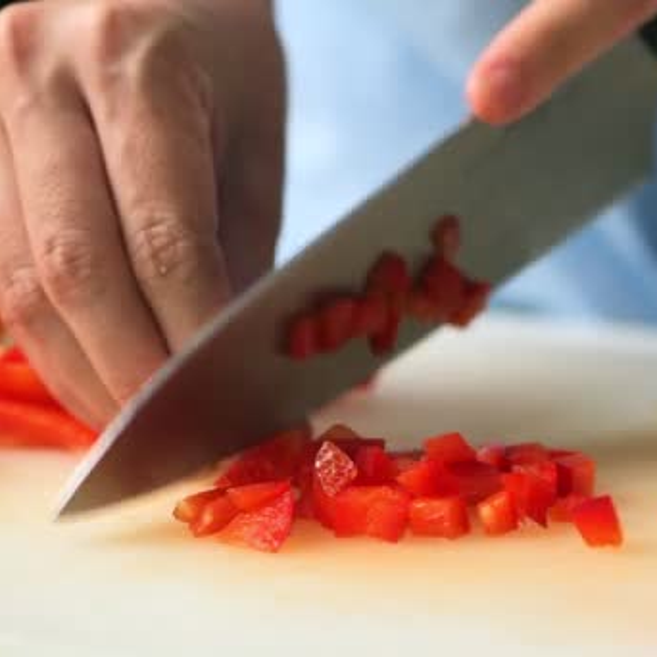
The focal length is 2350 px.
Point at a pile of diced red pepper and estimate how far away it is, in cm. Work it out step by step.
Position in the image: (400, 490)
Edges: (177, 506), (608, 498)
Size in the image = sqrt((608 - 177)^2 + (506 - 498)^2) = 431 px
Real size: about 10.0 cm
Depth = focal length * real size / size in the image = 2350 * 10.0 / 431 = 54.5 cm
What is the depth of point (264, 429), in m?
0.59
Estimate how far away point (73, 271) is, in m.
0.55
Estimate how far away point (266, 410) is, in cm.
58.4
